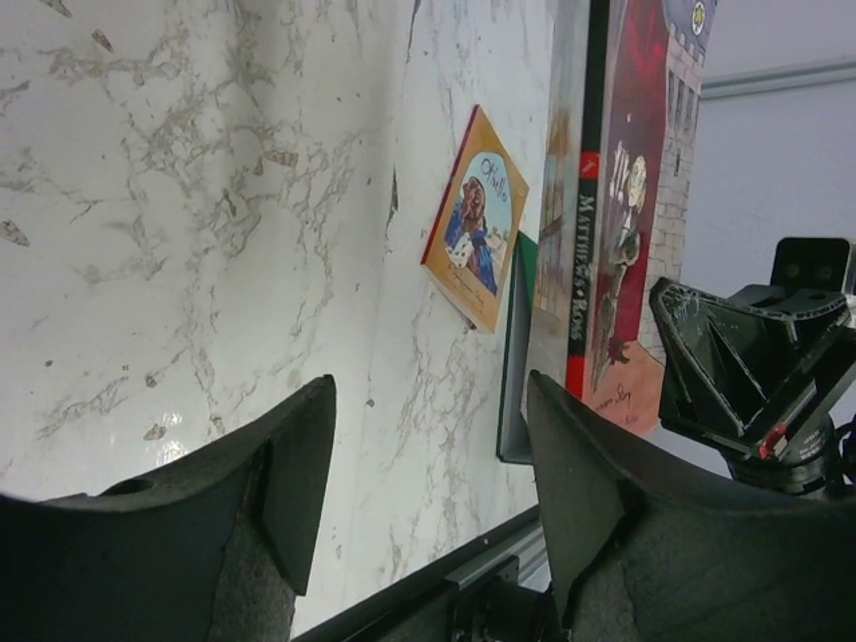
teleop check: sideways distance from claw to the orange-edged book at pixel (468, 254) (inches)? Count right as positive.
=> +1.4
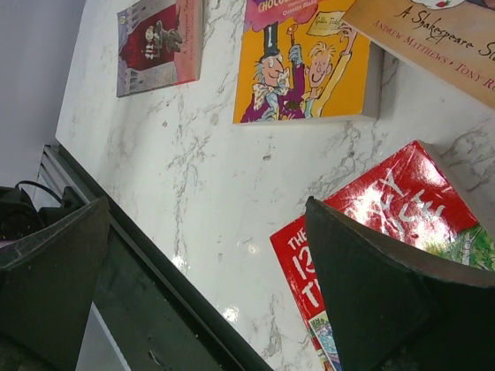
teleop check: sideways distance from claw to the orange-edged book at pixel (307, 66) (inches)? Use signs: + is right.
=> +2.9
